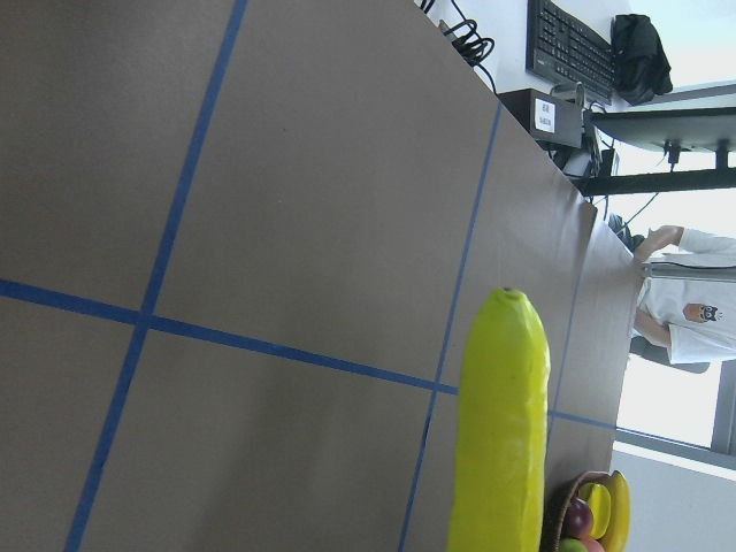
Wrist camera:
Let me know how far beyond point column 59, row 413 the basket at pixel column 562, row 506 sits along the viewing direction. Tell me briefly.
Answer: Looks like 593 millimetres.
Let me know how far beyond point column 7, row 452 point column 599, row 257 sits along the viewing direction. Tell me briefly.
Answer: Looks like 744 millimetres.
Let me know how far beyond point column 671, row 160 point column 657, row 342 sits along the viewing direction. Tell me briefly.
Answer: Looks like 1027 millimetres.
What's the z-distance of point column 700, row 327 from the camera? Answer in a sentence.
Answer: I'd say 2026 millimetres.
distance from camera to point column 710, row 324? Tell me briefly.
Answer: Maybe 2010 millimetres.
